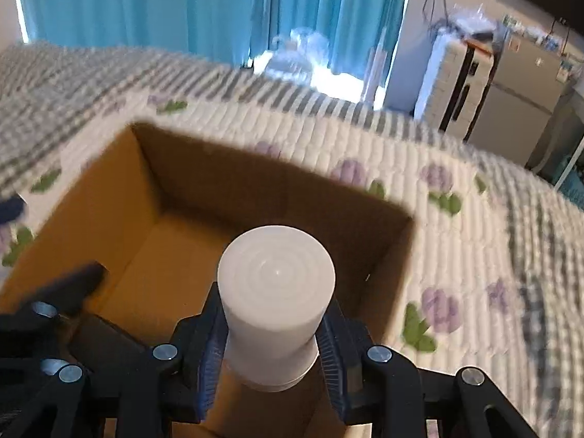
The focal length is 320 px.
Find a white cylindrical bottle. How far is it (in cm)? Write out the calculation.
Location: (274, 306)
Edges: (220, 296), (321, 320)
Span in pixels = √((321 − 220)² + (320 − 296)²) = 104 px
Physical span ≈ 3.0 cm
Depth = focal length × physical span ÷ span in pixels = 320 × 3.0 ÷ 104 = 9.2 cm
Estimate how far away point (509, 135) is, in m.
1.318
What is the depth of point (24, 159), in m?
0.297
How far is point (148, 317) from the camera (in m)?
0.248
